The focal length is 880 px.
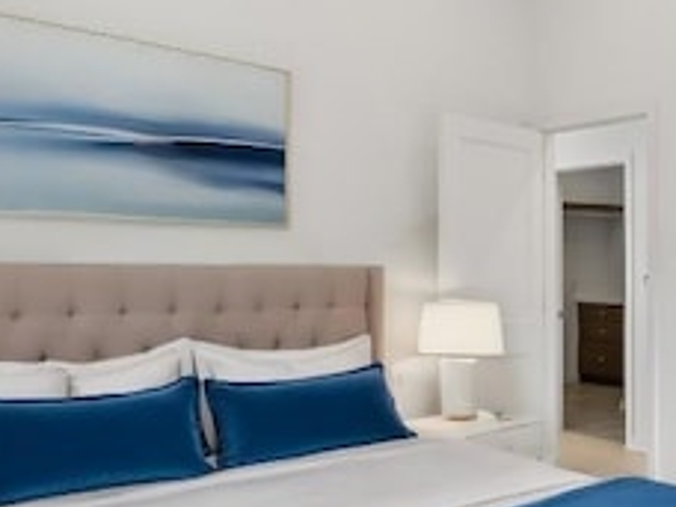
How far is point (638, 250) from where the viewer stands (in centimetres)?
575

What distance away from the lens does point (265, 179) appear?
13.2 ft

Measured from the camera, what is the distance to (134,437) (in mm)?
3077

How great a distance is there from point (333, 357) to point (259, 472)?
2.44ft

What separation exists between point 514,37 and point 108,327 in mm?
2597

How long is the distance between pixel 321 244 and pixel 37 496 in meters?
1.70

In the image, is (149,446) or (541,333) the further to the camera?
(541,333)

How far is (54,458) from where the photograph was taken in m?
2.96

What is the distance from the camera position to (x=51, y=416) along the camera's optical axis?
3029mm

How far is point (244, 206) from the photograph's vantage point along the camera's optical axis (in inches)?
157

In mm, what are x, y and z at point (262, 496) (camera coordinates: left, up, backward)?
(206, -738, -2786)

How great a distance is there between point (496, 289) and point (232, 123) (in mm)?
1519

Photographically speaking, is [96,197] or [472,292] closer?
[96,197]

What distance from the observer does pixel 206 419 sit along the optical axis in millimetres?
3477

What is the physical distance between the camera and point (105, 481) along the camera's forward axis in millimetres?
2983

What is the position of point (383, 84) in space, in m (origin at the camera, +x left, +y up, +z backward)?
(-0.25, 0.82, -4.38)

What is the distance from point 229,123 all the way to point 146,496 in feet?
5.49

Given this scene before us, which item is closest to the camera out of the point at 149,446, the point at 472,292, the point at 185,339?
the point at 149,446

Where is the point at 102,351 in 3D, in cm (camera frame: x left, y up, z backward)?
(84, -37, -362)

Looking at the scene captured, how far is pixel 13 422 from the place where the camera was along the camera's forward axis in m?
2.99

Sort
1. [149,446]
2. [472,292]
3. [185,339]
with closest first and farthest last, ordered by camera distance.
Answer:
1. [149,446]
2. [185,339]
3. [472,292]

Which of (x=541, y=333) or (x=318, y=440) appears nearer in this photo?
(x=318, y=440)

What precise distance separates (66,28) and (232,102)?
2.19 ft
